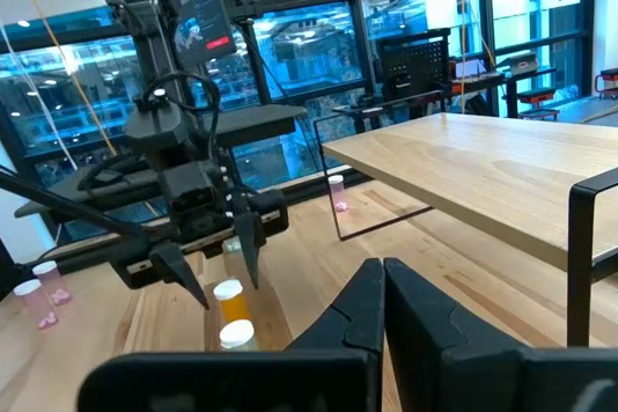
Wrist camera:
How far away from the fingertips is the white cap @ x=236, y=333?
A. 40.0 cm B. 22.9 cm
B. 22.9 cm
